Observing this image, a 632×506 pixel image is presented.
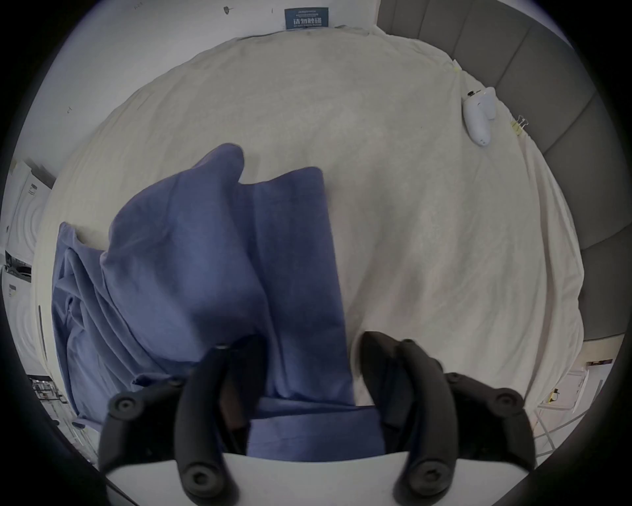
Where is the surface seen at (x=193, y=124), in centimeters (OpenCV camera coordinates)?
(-14.0, -14.8, 14.9)

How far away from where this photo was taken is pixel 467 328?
0.316 ft

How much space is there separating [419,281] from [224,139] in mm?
195

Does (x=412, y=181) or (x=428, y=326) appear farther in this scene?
(x=412, y=181)

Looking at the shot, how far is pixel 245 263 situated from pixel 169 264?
0.151ft

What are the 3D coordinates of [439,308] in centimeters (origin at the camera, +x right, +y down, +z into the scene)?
(7.9, 3.5, 10.0)

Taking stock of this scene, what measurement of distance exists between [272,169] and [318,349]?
126mm

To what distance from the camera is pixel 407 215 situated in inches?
4.50

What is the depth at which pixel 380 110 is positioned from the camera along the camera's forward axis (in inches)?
5.49

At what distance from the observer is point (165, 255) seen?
8.5 centimetres

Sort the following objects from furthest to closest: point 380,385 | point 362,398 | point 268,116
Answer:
point 268,116 → point 362,398 → point 380,385

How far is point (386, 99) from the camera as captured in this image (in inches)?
5.68

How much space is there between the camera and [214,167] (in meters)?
0.095

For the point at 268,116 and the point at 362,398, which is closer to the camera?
the point at 362,398

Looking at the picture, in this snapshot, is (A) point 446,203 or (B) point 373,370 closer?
(B) point 373,370

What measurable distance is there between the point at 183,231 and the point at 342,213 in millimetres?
96

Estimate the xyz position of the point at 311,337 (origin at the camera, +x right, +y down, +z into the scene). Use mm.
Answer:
(-3, 50, 105)

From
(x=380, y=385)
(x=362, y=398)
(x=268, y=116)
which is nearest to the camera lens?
(x=380, y=385)

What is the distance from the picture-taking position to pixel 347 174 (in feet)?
0.402

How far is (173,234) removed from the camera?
8.6 centimetres

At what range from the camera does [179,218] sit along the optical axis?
0.086m

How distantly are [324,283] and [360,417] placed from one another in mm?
97

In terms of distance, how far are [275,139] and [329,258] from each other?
10.7cm
